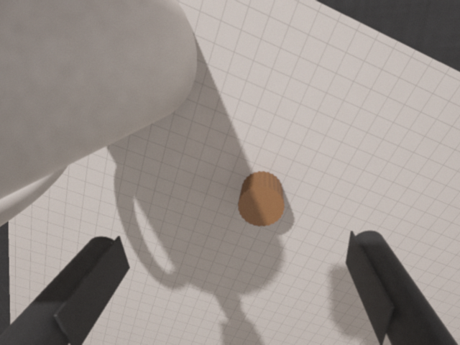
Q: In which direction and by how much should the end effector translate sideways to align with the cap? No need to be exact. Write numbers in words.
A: Nine millimetres to the right
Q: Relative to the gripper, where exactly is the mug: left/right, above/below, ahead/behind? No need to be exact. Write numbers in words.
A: Twenty-five millimetres to the left, sixty millimetres up, twenty-eight millimetres back
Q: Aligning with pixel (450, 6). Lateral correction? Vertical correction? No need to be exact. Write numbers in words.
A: Ninety-three millimetres to the right, eighty-six millimetres up
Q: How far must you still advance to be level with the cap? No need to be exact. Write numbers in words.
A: Thirty-seven millimetres
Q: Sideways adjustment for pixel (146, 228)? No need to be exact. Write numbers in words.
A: Sixty-four millimetres to the left
